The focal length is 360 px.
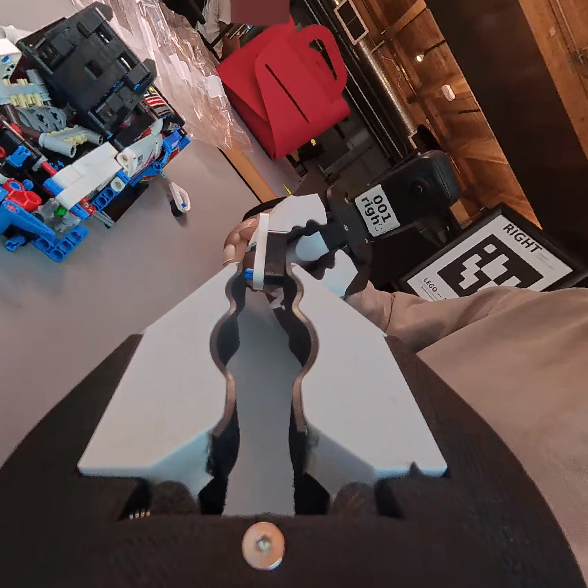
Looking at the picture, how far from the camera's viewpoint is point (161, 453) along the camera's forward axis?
64mm

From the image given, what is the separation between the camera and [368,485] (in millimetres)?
63

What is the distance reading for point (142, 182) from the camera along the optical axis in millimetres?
297

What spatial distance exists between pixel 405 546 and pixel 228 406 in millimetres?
39

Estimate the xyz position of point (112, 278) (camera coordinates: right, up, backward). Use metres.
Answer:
(-0.114, 0.009, -0.214)

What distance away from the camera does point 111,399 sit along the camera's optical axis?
2.88 inches

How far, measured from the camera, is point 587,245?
4.466 meters

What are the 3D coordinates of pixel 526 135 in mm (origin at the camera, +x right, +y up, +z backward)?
(2349, 1620, -3936)

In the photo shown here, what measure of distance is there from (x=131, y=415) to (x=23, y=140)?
0.164 m

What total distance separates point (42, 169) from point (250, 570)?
0.210 meters

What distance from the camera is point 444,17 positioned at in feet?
11.587

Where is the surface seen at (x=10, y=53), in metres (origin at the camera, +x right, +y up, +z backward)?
(-0.150, 0.126, -0.179)

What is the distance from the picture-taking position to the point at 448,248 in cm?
93.1

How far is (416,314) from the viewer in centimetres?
48.7

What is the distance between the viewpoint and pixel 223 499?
0.187m
